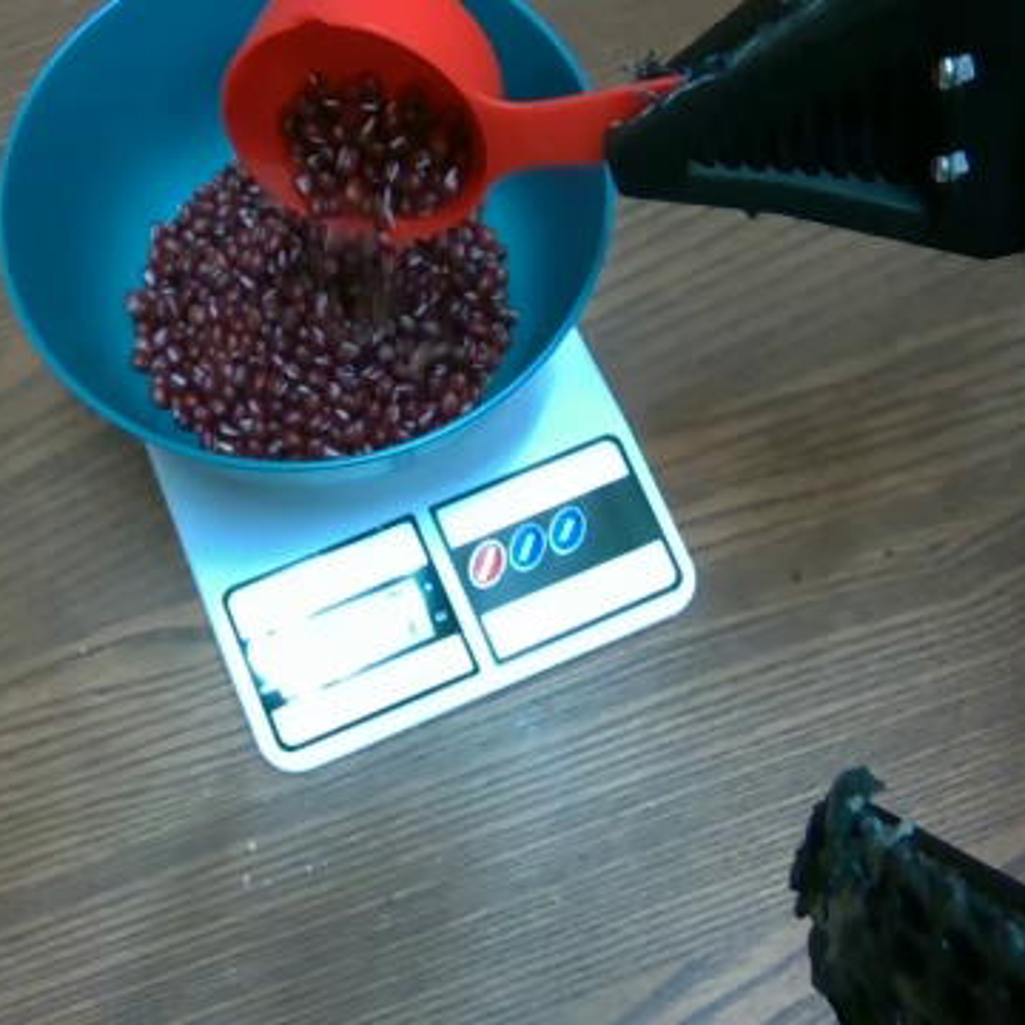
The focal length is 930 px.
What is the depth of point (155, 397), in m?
0.288
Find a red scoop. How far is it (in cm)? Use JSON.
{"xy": [414, 41], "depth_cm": 18.5}
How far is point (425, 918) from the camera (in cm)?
28.9
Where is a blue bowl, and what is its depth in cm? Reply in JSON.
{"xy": [118, 143], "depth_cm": 29.0}
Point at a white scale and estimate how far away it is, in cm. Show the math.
Pixel: (414, 582)
Edges: (211, 617), (638, 451)
Apparent span = √((638 − 211)² + (617 − 451)²) = 458 px
Real span ≈ 15.1 cm
Distance = focal length × real span / apparent span = 930 × 15.1 / 458 = 30.7 cm
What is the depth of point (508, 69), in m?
0.276
